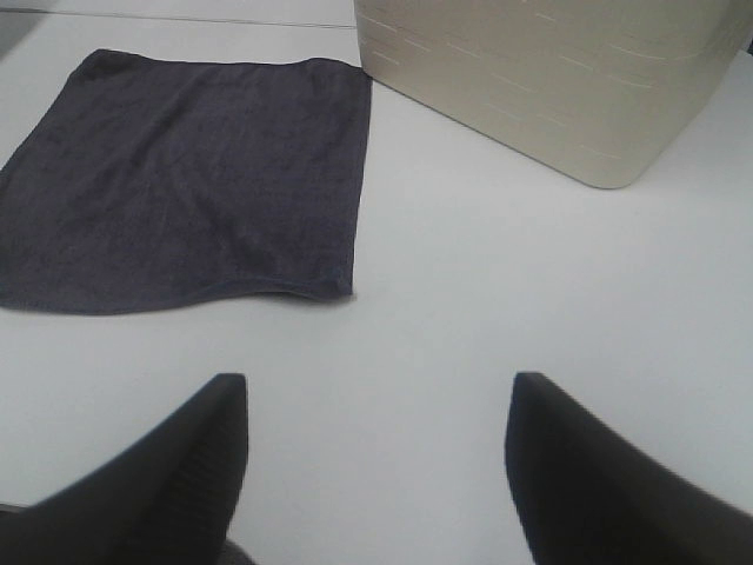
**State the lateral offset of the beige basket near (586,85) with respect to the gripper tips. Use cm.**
right 16.8 centimetres

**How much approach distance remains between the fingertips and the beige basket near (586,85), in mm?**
approx. 366 millimetres

